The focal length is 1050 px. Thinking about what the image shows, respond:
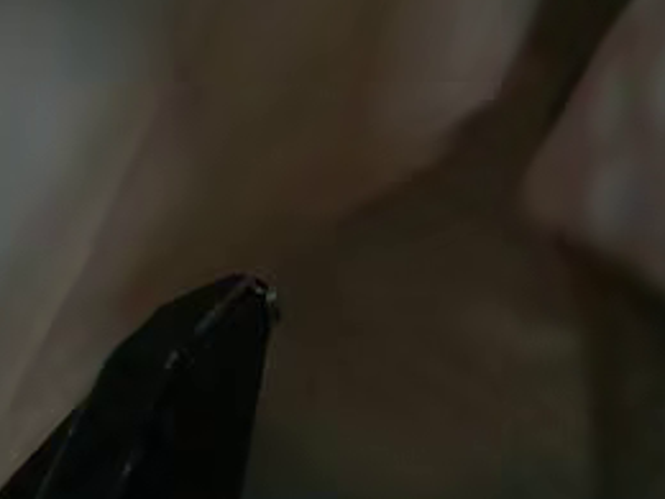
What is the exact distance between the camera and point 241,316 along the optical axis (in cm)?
10.5

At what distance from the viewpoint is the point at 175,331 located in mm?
96

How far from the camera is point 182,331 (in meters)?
0.10

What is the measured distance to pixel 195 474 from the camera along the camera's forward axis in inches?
3.64

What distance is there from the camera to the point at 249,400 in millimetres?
108

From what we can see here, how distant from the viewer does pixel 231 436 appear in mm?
102
